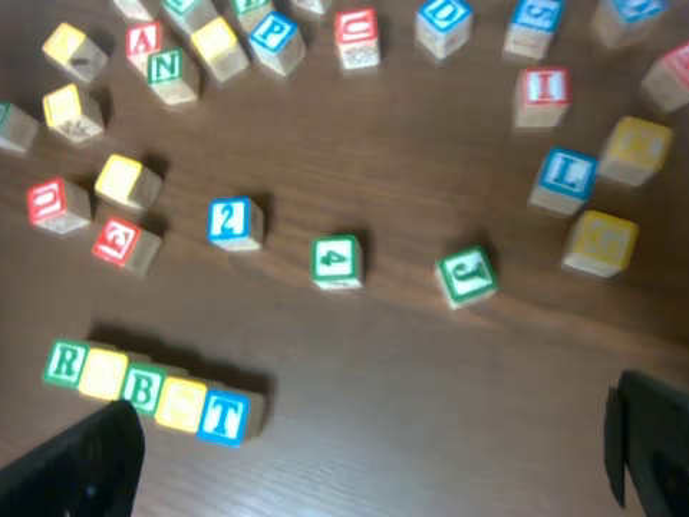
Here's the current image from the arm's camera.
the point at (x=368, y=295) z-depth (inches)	13.0
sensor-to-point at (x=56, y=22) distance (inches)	17.4
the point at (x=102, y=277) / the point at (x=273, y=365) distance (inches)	6.2
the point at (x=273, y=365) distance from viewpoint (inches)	13.0
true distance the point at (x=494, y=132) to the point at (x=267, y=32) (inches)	7.5
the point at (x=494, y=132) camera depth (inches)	13.5
